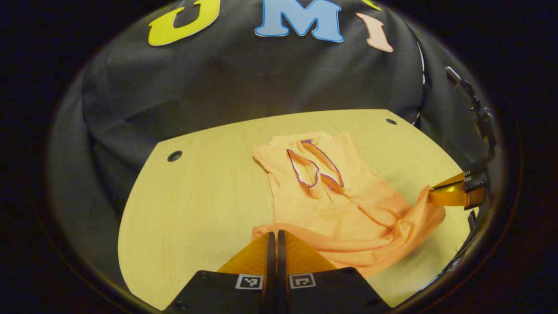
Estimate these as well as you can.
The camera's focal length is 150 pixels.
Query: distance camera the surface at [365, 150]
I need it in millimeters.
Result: Roughly 381 mm from the viewpoint.
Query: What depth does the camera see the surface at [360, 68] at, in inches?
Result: The camera is 18.5 in from the surface at [360, 68].
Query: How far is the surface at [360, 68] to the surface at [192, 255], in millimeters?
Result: Estimated: 845 mm.
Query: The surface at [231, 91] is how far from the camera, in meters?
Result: Depth: 0.463 m.
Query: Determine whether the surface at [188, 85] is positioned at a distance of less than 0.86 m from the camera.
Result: Yes
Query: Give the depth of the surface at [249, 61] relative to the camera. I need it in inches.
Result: I'd say 15.8 in.
